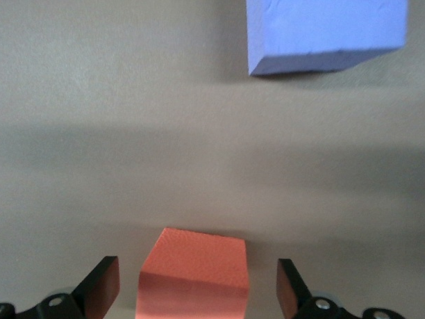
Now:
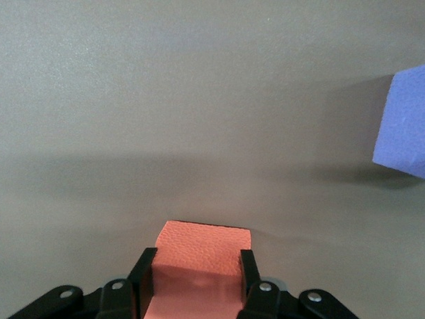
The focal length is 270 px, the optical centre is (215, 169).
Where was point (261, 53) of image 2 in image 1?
out of view
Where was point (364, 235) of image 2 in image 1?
out of view
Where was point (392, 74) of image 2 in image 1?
out of view
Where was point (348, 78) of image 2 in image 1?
out of view
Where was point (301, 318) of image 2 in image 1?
on the gripper
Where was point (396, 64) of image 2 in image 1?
out of view
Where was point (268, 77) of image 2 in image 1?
out of view
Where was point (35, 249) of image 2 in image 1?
out of view
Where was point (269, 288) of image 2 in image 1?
on the gripper
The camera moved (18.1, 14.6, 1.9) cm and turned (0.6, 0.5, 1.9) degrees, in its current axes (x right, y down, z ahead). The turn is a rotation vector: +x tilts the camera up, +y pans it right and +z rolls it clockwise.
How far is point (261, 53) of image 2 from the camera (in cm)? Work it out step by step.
In image 1: out of view, so can't triangulate
Depth ≈ 17.2 cm
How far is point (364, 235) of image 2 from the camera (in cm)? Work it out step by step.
In image 1: out of view, so can't triangulate
Depth ≈ 19.2 cm
